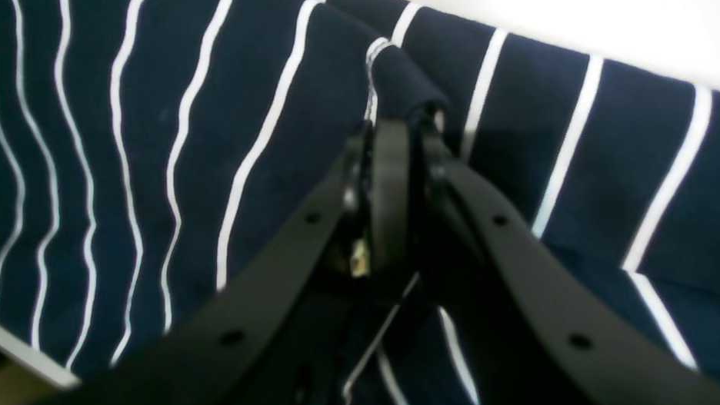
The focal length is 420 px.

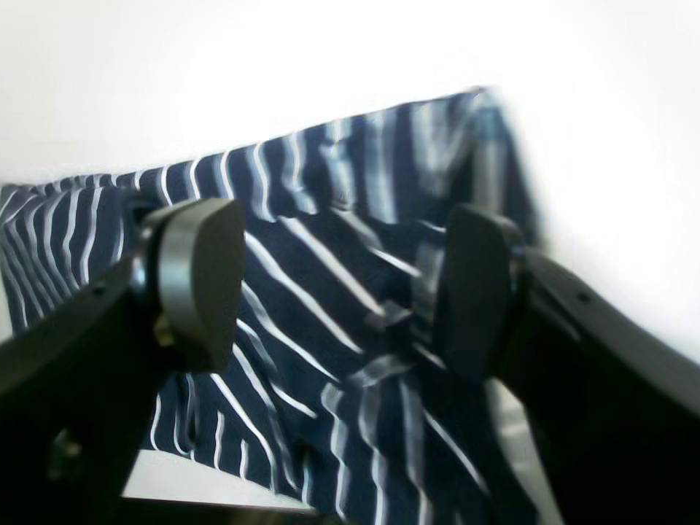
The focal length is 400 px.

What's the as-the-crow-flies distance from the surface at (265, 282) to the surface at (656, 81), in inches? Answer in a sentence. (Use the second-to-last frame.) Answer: The surface at (265, 282) and the surface at (656, 81) sit about 4.4 in from each other.
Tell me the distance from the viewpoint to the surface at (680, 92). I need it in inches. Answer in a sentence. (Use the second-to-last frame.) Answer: The estimated depth of the surface at (680, 92) from the camera is 4.1 in.
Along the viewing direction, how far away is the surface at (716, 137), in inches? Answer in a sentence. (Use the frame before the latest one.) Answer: Along the camera's viewing axis, the surface at (716, 137) is 4.0 in out.
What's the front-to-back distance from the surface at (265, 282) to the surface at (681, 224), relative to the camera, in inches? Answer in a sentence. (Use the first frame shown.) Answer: The depth gap between the surface at (265, 282) and the farther surface at (681, 224) is 1.2 in.
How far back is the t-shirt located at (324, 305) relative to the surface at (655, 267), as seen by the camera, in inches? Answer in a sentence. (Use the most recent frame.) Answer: From the viewpoint, the t-shirt located at (324, 305) is farther than the surface at (655, 267) by approximately 2.5 in.
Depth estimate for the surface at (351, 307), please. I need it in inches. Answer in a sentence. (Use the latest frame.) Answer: The depth of the surface at (351, 307) is 8.9 in.
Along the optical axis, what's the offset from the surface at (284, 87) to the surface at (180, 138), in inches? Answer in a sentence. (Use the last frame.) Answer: The range offset of the surface at (180, 138) beyond the surface at (284, 87) is 1.5 in.
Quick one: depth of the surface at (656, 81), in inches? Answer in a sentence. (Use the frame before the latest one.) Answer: Relative to the camera, the surface at (656, 81) sits at a depth of 4.2 in.
